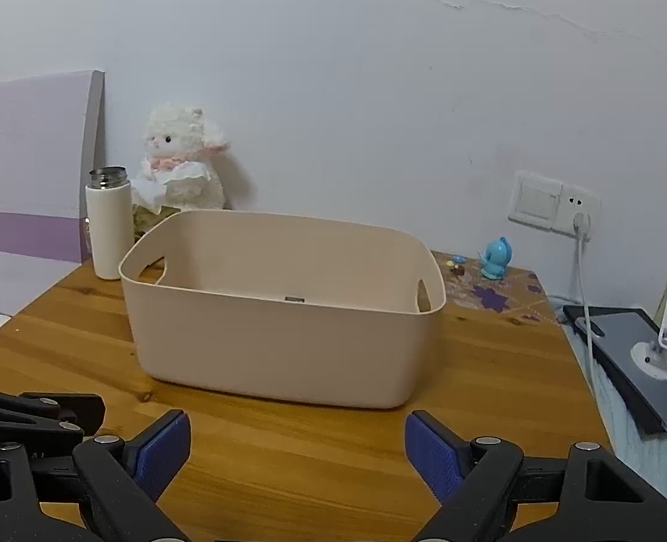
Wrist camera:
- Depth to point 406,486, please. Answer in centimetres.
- 34.4 centimetres.
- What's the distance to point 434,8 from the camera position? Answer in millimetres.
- 647 millimetres.
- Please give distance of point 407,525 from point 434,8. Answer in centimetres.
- 72.6 centimetres.
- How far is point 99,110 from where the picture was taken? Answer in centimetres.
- 79.3 centimetres.
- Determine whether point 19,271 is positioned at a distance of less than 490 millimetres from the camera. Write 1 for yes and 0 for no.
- 0
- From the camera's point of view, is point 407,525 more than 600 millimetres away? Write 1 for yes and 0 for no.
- 0
